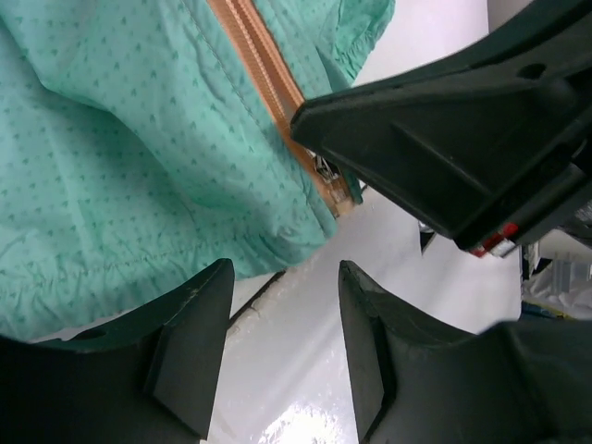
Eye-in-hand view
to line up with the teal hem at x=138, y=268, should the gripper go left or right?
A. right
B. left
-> B
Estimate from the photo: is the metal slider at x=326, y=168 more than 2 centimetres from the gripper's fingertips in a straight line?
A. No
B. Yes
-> B
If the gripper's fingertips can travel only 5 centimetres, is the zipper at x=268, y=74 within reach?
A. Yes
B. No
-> B
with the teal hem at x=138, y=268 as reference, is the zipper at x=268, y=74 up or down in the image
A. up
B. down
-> A
